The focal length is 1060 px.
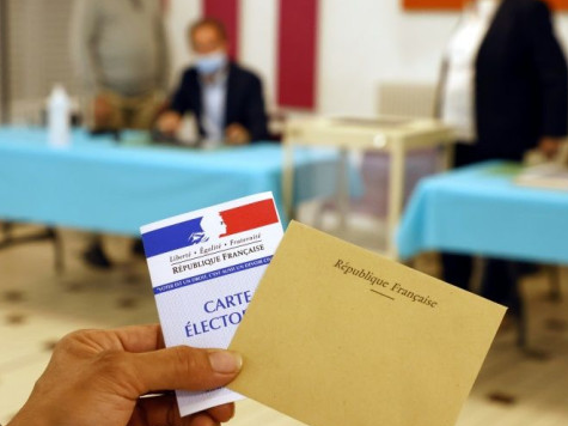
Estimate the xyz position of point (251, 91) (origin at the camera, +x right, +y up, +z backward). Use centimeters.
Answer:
(-17, 63, -547)

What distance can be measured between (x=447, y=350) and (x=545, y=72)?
422 centimetres

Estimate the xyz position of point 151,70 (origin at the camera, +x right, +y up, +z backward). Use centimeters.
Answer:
(-82, 88, -649)

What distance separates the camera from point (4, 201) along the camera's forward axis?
5.19 metres

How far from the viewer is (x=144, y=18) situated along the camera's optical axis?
641 centimetres

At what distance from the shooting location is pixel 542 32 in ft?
16.2

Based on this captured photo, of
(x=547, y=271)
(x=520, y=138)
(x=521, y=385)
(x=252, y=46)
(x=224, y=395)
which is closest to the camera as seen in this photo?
(x=224, y=395)

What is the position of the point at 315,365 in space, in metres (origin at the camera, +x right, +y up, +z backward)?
(0.03, -0.14, -0.96)

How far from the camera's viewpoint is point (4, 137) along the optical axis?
5.48m

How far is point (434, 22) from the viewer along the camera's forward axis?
23.8 feet

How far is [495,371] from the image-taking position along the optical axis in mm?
4473

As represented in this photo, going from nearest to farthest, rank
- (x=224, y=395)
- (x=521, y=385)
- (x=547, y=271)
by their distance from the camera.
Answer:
(x=224, y=395)
(x=521, y=385)
(x=547, y=271)

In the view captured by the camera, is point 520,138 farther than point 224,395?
Yes

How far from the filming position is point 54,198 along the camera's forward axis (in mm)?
5005

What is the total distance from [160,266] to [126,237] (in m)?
6.14

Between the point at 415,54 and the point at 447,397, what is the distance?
658cm

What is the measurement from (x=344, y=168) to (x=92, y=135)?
1360mm

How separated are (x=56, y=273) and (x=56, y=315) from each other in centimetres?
92

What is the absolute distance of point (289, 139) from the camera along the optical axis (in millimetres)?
4546

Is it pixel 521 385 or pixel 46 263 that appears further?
pixel 46 263

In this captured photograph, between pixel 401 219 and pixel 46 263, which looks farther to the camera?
pixel 46 263

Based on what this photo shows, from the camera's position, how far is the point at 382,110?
7372 mm

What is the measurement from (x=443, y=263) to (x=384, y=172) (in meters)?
0.92
